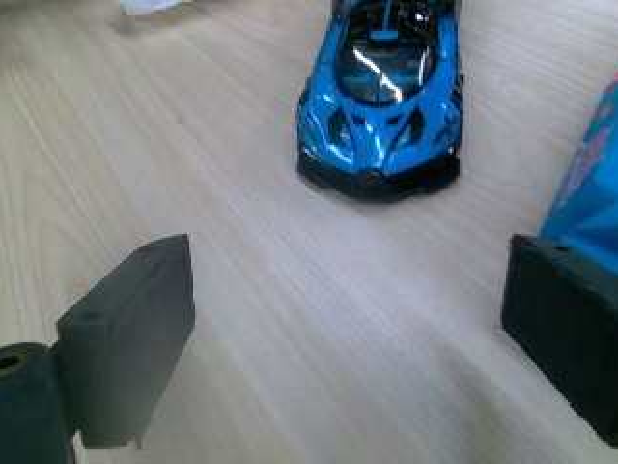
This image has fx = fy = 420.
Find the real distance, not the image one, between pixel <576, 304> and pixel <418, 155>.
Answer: Approximately 0.094 m
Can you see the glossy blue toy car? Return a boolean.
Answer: True
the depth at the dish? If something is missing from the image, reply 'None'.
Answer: None
